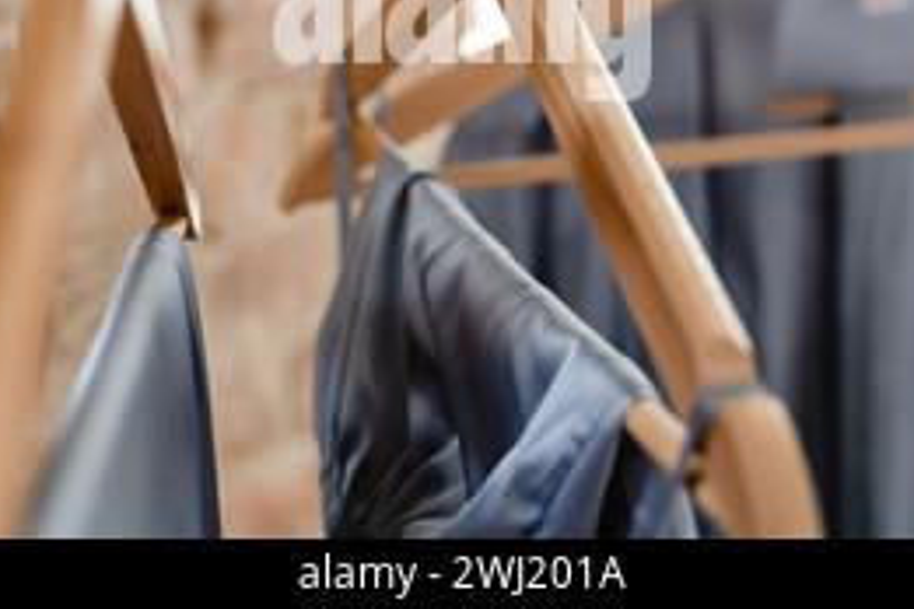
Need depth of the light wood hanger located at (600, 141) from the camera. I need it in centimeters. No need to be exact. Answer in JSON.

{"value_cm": 61}

